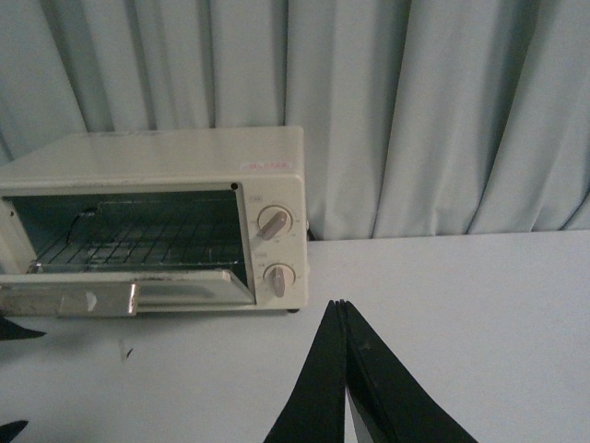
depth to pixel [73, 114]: 52.7 centimeters
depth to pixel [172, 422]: 35.0 centimeters
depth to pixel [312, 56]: 46.9 centimeters
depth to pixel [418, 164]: 53.7 centimeters
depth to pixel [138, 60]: 49.5 centimeters
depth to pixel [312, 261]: 57.6 centimeters
